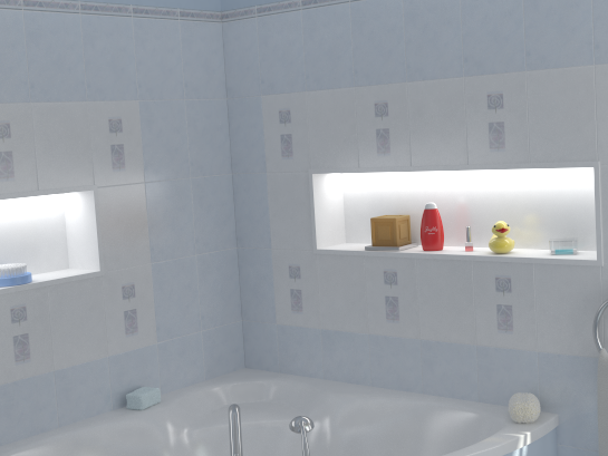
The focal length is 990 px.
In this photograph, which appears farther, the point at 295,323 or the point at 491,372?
the point at 295,323

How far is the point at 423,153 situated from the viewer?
375 centimetres

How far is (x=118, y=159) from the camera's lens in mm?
3946

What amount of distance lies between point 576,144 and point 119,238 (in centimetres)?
180

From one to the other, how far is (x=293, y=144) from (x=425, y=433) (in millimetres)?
1309

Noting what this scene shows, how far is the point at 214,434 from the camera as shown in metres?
3.94

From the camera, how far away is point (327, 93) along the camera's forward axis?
13.2ft

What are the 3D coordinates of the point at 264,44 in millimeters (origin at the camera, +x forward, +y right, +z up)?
(4213, -166, 784)

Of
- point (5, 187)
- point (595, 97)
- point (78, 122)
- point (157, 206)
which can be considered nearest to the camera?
point (595, 97)

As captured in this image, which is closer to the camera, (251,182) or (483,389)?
(483,389)

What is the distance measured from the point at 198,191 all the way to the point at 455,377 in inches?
53.7

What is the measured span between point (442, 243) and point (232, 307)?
42.9 inches

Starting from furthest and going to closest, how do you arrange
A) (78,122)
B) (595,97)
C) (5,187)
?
(78,122)
(5,187)
(595,97)

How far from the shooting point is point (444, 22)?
363cm

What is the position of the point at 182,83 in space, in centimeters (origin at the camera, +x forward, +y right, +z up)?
(419, -51, 61)

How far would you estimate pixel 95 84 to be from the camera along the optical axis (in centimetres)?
386

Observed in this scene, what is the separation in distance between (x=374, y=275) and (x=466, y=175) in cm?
55

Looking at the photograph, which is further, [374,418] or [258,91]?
[258,91]

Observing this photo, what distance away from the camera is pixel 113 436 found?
3.78 metres

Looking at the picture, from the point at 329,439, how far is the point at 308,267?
75cm

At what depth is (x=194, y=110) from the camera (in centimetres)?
425

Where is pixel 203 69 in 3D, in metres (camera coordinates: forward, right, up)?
(4.29, -0.43, 0.69)

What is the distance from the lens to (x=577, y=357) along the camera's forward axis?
3433 mm
